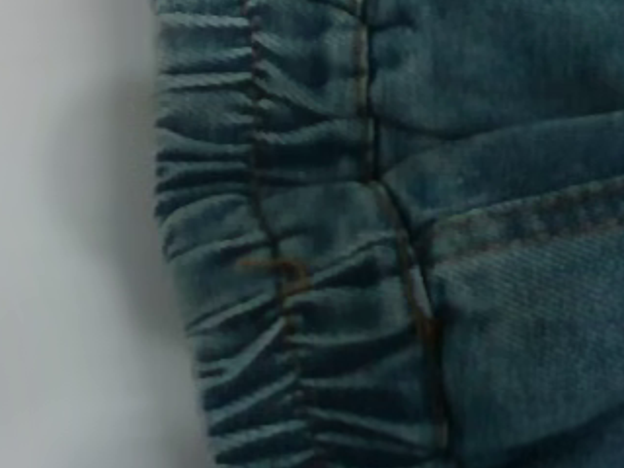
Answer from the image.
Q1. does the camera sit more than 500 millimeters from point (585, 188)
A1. no

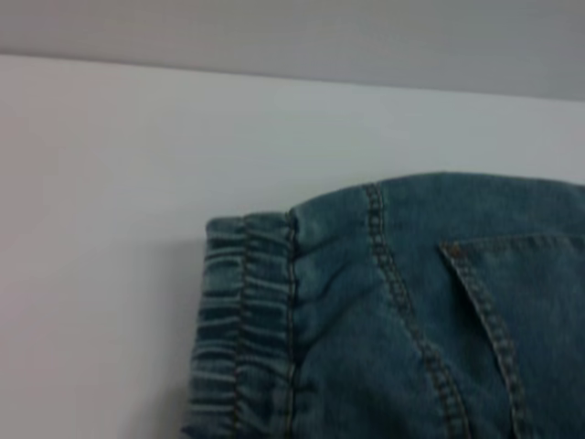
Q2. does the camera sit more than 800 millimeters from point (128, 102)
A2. no

